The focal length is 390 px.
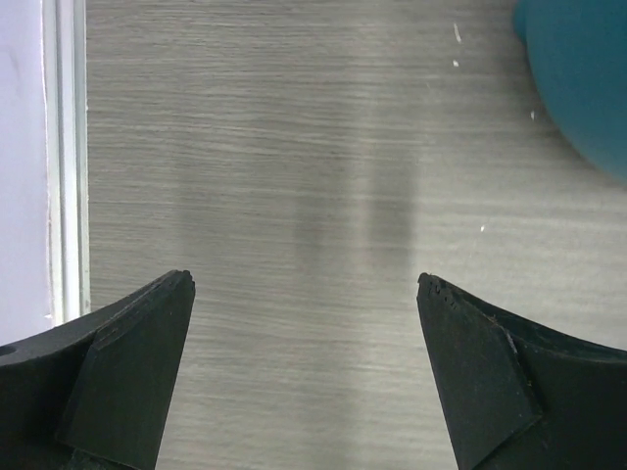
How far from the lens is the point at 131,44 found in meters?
0.255

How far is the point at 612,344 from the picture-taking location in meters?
0.236

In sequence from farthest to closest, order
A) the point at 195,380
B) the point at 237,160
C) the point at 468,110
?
the point at 195,380 → the point at 237,160 → the point at 468,110

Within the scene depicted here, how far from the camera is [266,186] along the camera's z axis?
0.830 feet

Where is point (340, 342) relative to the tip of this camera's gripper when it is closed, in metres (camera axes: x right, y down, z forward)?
(0.021, 0.052, 0.108)

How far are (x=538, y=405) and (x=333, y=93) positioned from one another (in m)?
0.211

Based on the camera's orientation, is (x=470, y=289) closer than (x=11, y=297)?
Yes

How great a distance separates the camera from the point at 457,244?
242 millimetres

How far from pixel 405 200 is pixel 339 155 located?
5.0cm

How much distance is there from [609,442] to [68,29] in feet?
1.126

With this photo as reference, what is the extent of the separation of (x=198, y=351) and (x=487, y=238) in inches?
8.21

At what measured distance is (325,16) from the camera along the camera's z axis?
23.8 cm

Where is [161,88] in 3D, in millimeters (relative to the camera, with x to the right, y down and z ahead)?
(-102, -99, 255)

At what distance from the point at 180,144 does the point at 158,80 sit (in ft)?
0.147

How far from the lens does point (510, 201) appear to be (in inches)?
9.25

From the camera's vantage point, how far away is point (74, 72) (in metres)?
0.264

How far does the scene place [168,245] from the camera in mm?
266

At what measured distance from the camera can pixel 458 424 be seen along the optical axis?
0.112 metres

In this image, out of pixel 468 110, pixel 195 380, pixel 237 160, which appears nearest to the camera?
pixel 468 110

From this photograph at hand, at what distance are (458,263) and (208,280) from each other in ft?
0.546

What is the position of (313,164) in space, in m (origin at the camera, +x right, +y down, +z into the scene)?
(0.000, -0.047, 0.248)

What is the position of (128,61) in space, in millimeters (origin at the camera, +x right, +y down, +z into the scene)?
(-125, -118, 256)

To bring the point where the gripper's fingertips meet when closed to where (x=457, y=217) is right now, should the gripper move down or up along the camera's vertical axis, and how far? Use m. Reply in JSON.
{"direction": "up", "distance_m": 0.030}

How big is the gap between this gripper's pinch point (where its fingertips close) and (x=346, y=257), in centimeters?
10.5

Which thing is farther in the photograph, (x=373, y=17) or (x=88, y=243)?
(x=88, y=243)

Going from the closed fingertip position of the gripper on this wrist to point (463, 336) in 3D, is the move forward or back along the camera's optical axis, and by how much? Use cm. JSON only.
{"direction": "back", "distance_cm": 4.2}

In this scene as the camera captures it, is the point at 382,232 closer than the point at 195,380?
Yes
